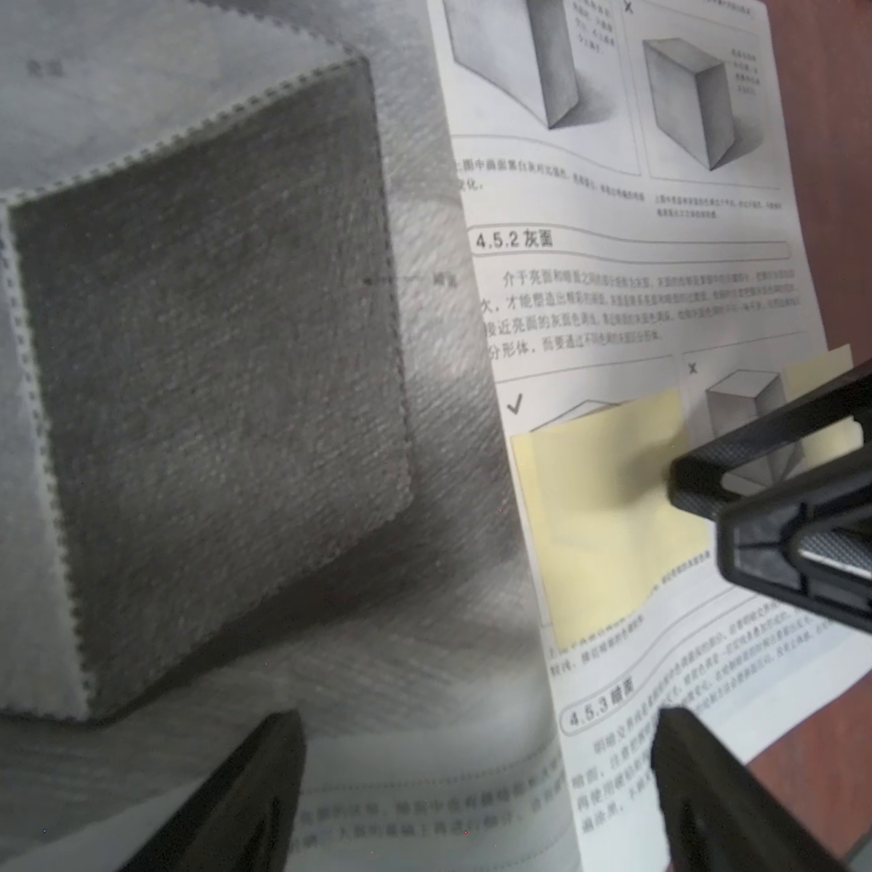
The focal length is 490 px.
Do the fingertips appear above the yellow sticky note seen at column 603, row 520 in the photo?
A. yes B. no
B
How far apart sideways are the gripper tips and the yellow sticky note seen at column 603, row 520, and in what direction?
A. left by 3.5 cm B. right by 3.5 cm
B
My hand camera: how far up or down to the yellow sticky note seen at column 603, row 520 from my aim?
Up by 0.4 cm.
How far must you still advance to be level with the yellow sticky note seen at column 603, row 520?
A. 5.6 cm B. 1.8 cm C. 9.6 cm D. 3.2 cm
A
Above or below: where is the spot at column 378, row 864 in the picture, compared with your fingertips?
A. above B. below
B
